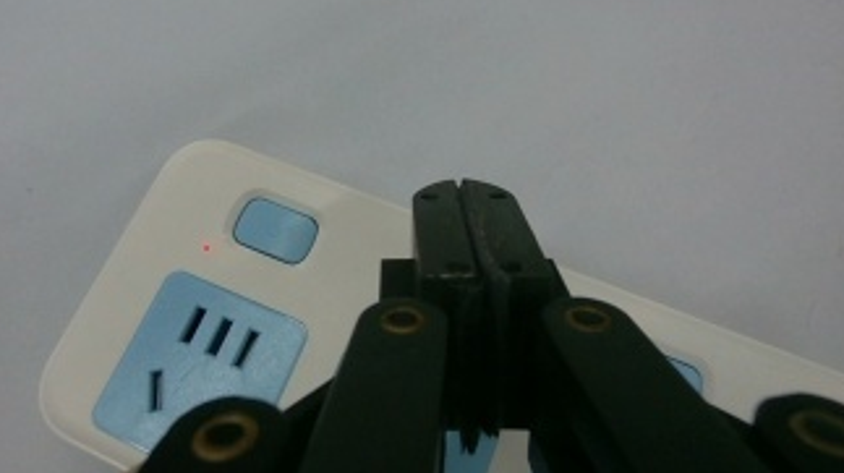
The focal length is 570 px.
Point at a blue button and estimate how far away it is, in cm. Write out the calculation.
Location: (275, 231)
Opposite edges: (238, 213), (312, 245)
Apparent size = √((312 - 238)² + (245 - 213)²) = 81 px
Physical size ≈ 1.9 cm
Distance from the camera = focal length · physical size / apparent size = 570 · 1.9 / 81 = 13.4 cm
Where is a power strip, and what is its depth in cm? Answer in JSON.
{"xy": [173, 307], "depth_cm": 12.0}
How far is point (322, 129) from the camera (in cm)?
16.9
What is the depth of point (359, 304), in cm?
11.9
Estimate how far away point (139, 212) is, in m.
0.13
